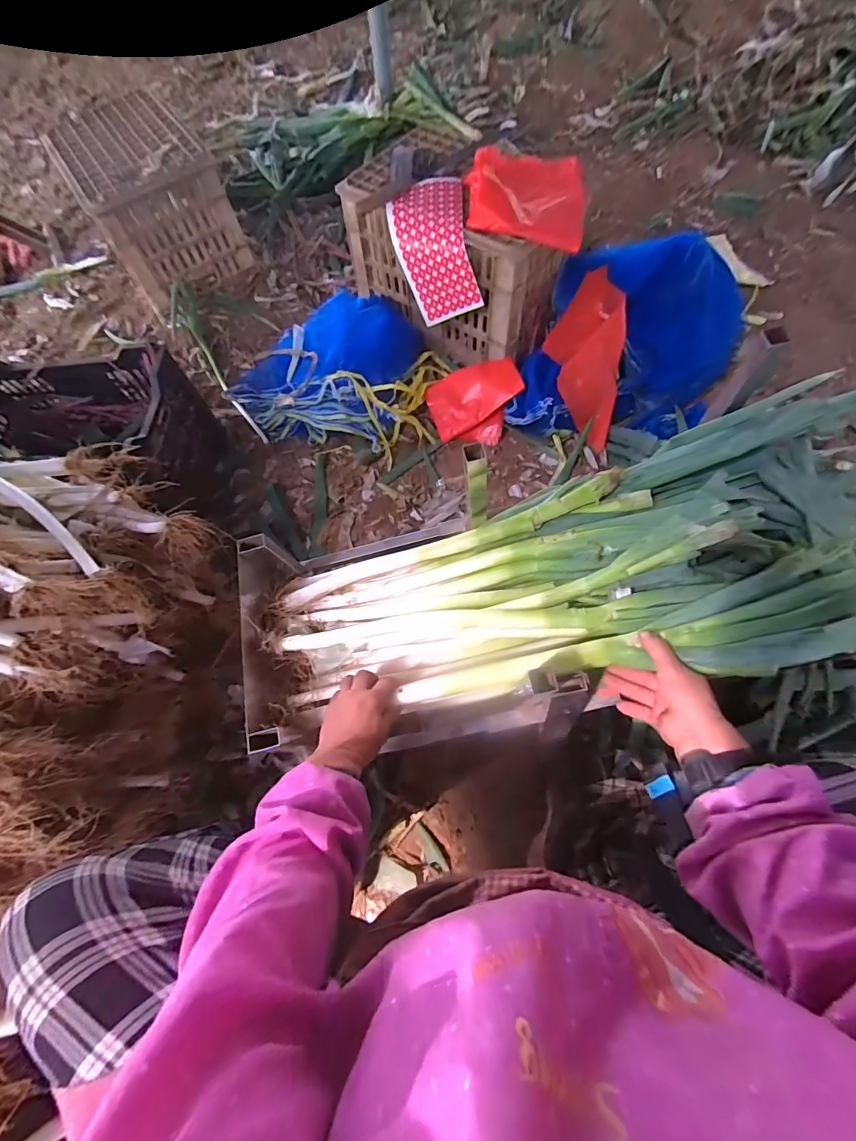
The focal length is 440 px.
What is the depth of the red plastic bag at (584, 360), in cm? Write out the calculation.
Endpoints: (602, 267), (576, 430)
Real span ≈ 36.4 cm
Span in the image = sqrt((602 - 576)^2 + (430 - 267)^2) = 165 px
Depth = focal length * real span / span in the image = 440 * 36.4 / 165 = 97.1 cm
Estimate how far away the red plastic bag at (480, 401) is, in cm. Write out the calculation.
Endpoints: (427, 390), (523, 390)
Real span ≈ 22.7 cm
Span in the image = 523 - 427 = 96 px
Depth = focal length * real span / span in the image = 440 * 22.7 / 96 = 104.0 cm
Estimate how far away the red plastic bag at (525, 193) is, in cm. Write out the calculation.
Endpoints: (467, 202), (586, 202)
Real span ≈ 24.4 cm
Span in the image = 586 - 467 = 119 px
Depth = focal length * real span / span in the image = 440 * 24.4 / 119 = 90.2 cm
